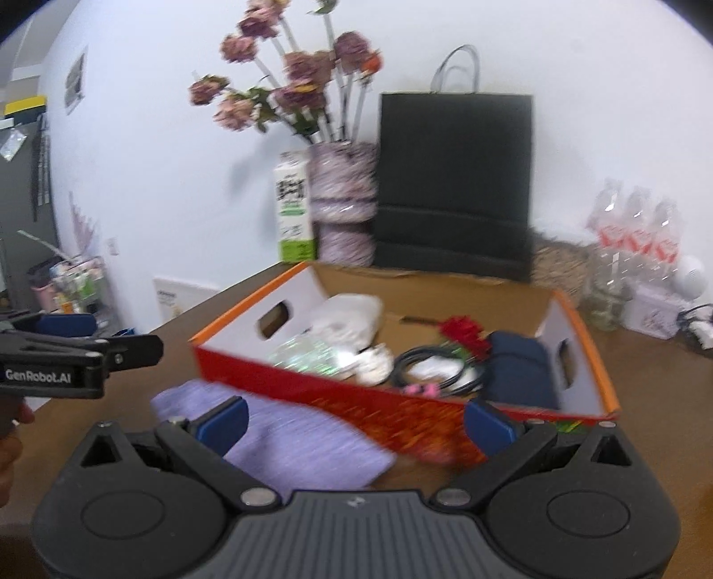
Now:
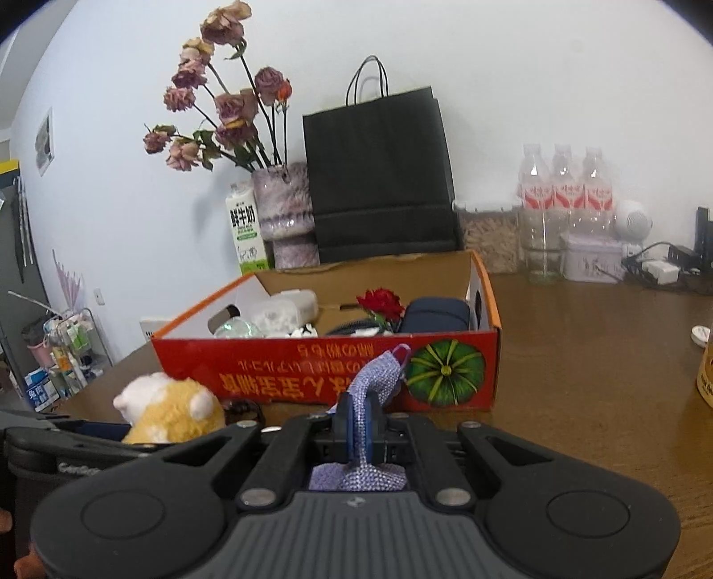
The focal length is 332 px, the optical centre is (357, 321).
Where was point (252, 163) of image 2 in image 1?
[313, 134]
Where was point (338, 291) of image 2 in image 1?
[403, 302]
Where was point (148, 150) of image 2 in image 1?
[193, 101]
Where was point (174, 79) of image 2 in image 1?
[241, 25]
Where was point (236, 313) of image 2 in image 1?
[289, 313]
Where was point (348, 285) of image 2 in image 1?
[416, 297]
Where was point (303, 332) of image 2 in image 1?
[376, 354]
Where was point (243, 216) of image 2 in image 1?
[291, 190]
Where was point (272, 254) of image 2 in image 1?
[317, 236]
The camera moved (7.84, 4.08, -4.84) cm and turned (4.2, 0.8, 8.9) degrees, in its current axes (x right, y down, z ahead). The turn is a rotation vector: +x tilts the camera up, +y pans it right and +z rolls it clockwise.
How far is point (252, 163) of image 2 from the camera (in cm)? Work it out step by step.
In image 1: (313, 134)
Lens distortion: too large to triangulate
Depth by eye ≈ 61.7 cm
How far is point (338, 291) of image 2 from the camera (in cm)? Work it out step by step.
In image 1: (403, 302)
Lens distortion: small
Without the rotation = (403, 302) rotated by (-4.2, -0.8, -8.9) degrees = (397, 320)
Disparity in x = 397 - 338 = 59 px
Pixels from centre = 397 - 357 = 40 px
Depth = (focal length · move right - pixels from centre · move ahead) / disparity = (332 · 7.84 - 40 · (-4.84)) / 59 = (2602.88 - (-193.6)) / 59 = 2796.48 / 59 = 47.4 cm
